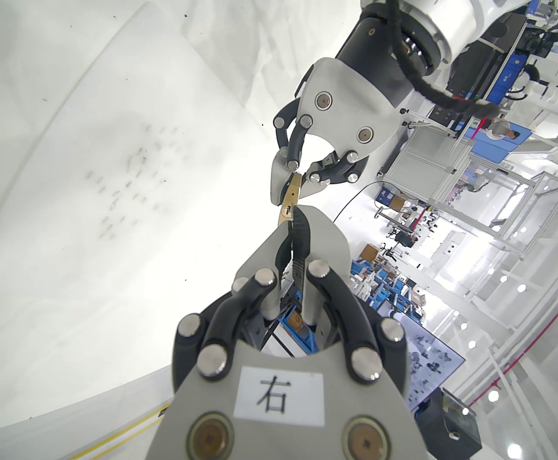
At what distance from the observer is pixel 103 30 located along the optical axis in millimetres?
140

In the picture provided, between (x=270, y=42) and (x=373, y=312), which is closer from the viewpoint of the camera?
(x=373, y=312)

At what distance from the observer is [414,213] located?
399.0cm

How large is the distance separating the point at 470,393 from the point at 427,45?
6.455 metres

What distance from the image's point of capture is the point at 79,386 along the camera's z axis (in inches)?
12.33

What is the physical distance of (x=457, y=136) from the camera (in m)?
2.430

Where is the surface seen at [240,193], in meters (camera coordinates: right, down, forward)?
(-0.062, -0.041, 0.334)

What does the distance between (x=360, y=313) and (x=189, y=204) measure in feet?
0.857

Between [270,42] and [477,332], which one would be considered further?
[477,332]

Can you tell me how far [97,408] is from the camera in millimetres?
1496

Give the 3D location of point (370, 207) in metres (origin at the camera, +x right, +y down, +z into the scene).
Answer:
(1.663, -0.216, 3.802)

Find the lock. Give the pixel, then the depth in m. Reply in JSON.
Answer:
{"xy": [291, 198], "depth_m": 0.160}

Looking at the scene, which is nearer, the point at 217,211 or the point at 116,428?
the point at 217,211

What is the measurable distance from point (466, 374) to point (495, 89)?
527.7cm

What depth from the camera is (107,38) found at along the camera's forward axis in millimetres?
144

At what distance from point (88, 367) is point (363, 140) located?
0.511 metres

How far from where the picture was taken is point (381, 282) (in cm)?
472.5

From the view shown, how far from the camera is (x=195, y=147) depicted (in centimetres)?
24.1
